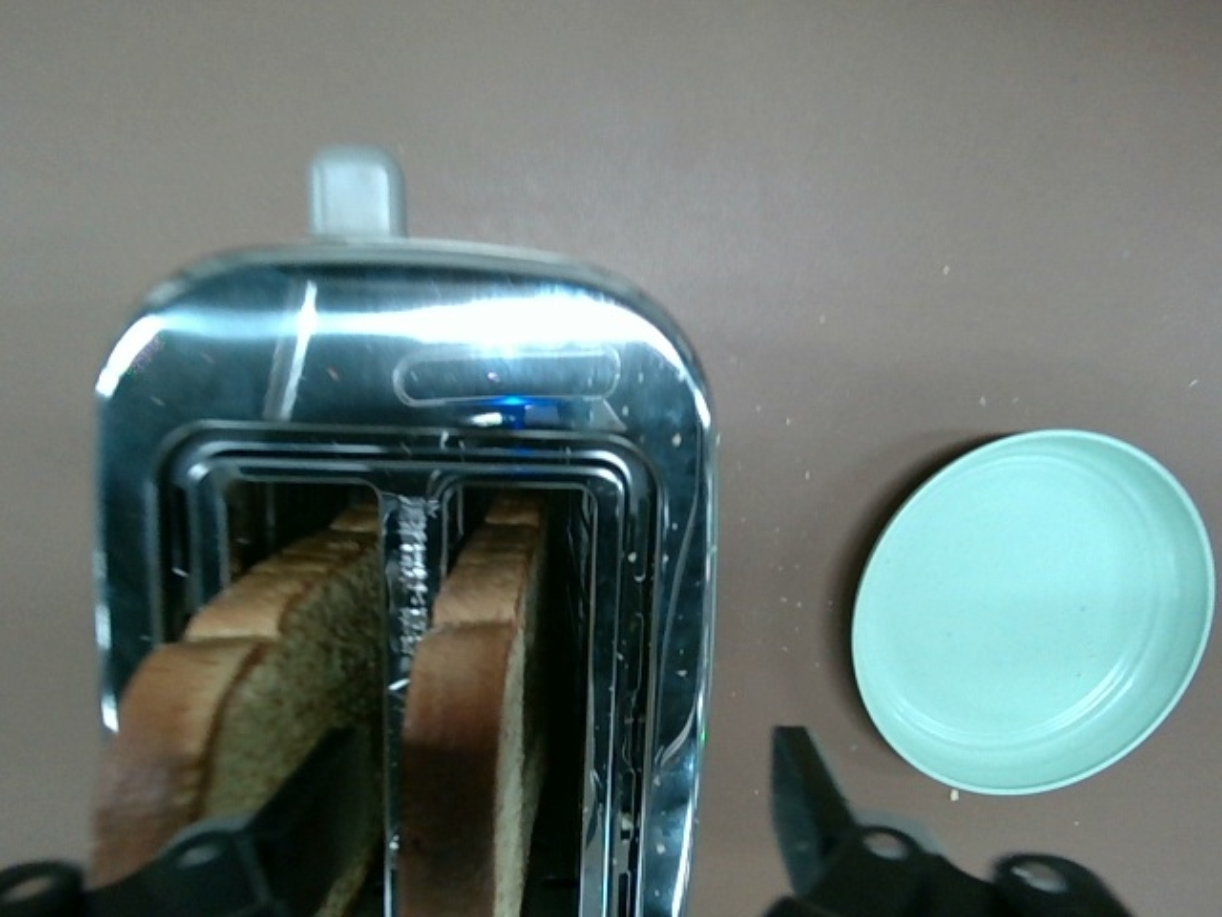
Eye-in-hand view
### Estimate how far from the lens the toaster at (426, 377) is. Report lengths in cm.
17.2cm

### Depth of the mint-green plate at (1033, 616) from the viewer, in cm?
40.1cm

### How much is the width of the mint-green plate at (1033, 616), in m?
0.199m

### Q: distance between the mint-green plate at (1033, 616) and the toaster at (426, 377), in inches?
14.6in

